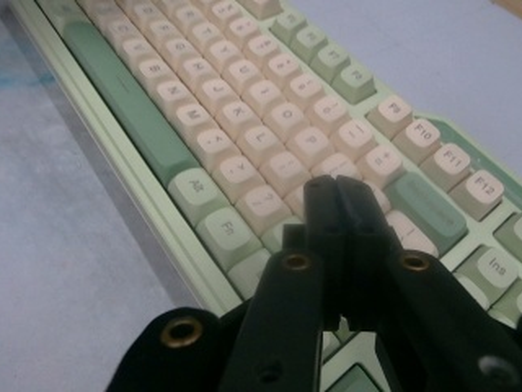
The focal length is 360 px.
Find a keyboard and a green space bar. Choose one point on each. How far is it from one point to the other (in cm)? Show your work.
Keyboard: at (232, 106), depth ~ 17.2 cm
Green space bar: at (168, 159), depth ~ 15.1 cm
Difference in the image plane ~ 3.6 cm
Depth difference = 17.2 - 15.1 = 2.1 cm
Total distance = sqrt(difference in the image plane**2 + depth difference**2) = sqrt(3.6**2 + 2.1**2) = 4.2 cm
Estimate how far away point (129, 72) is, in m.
0.179
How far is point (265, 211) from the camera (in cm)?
14.3
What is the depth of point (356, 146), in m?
0.165
